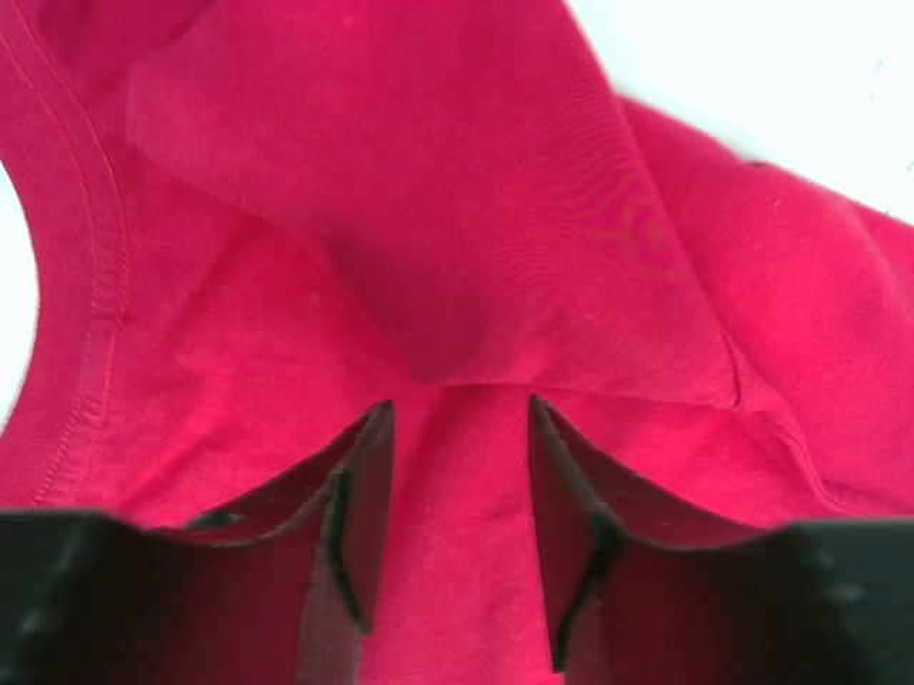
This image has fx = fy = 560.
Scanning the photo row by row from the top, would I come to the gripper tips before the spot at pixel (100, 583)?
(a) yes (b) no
a
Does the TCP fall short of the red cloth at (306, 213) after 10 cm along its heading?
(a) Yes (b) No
b
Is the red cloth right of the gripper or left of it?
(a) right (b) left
b
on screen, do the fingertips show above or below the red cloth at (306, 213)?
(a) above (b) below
b
